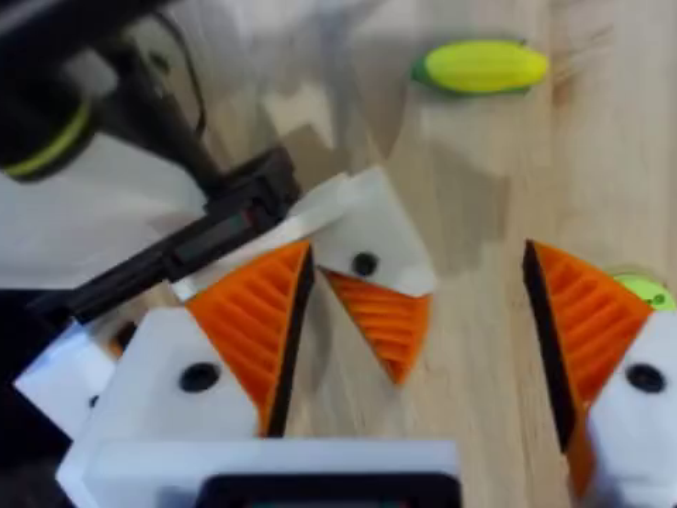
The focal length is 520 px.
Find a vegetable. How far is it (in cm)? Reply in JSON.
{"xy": [481, 64], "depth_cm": 33.0}
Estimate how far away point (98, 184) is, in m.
0.15
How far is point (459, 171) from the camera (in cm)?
38.4
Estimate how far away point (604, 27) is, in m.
0.36
